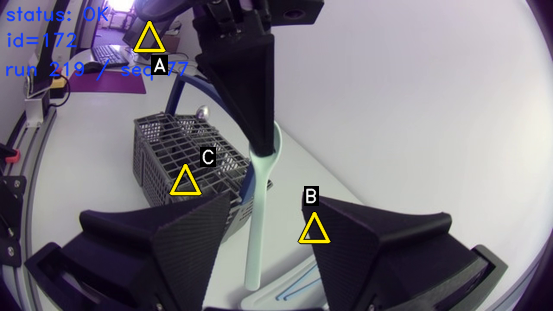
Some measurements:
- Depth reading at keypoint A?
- roughly 0.760 m
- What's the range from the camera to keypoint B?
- roughly 0.100 m
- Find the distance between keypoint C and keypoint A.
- roughly 0.946 m
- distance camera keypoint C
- roughly 0.238 m
